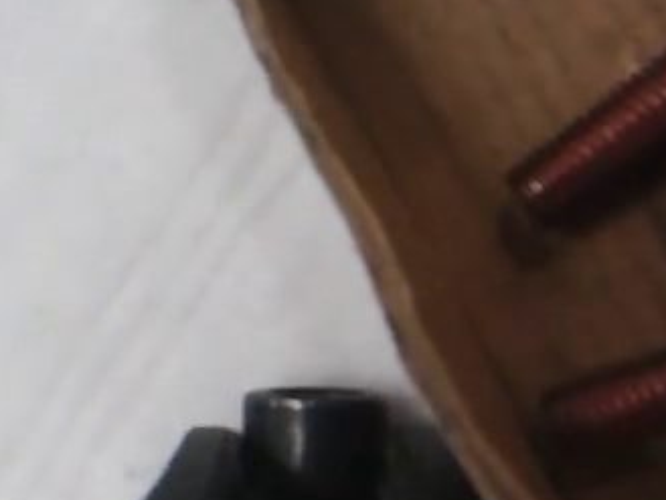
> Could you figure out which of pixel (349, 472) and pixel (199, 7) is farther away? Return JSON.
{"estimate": "pixel (199, 7)"}
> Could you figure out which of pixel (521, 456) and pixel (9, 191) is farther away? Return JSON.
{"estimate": "pixel (9, 191)"}
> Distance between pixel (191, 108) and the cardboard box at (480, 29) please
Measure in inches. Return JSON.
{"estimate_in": 1.6}
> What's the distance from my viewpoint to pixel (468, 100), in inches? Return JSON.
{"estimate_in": 4.9}
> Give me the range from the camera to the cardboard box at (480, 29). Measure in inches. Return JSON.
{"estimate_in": 4.9}
